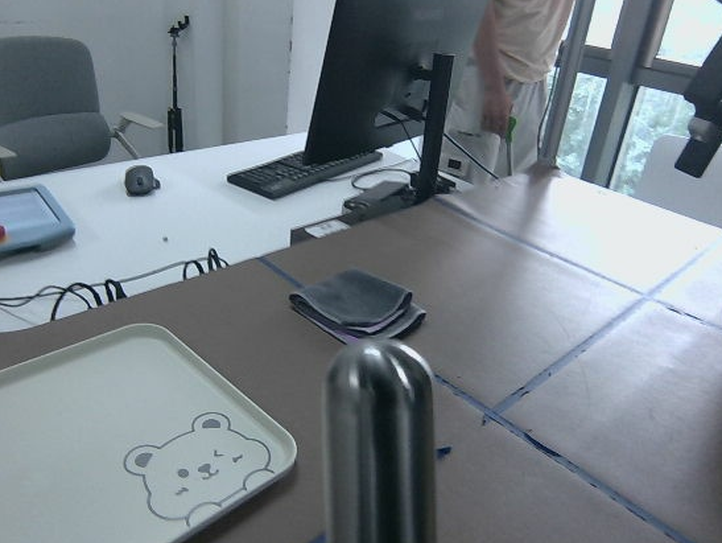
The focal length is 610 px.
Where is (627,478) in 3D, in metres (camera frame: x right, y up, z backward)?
(0.242, -0.188, -0.570)

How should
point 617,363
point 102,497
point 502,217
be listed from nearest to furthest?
point 102,497 < point 617,363 < point 502,217

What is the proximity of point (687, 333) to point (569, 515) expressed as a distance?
1.329ft

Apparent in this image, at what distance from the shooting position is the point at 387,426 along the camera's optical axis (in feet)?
0.349

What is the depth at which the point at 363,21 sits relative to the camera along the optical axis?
101.7 centimetres

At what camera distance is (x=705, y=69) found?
1.838ft

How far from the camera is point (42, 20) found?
91.71 inches

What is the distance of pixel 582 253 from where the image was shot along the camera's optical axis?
1.014 metres

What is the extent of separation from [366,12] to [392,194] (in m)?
0.417

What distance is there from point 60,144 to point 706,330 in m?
1.946

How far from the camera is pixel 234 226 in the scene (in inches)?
46.46

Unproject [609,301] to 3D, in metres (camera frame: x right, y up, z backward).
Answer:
(0.346, -0.042, -0.871)

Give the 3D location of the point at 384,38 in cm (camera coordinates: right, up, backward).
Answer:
(4.2, 41.1, -108.4)

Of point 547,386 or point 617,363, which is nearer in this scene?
point 547,386

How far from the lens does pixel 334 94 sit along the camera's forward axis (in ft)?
3.473

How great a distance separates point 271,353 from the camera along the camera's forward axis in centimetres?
67.3

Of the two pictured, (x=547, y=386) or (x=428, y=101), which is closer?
(x=547, y=386)

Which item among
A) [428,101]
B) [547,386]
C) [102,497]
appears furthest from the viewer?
[428,101]

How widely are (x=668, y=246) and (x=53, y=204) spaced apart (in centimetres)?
109.8

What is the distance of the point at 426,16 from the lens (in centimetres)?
115.0

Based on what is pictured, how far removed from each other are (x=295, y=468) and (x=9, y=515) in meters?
0.222

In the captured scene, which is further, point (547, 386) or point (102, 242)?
point (102, 242)

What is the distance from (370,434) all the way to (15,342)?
63.9 cm
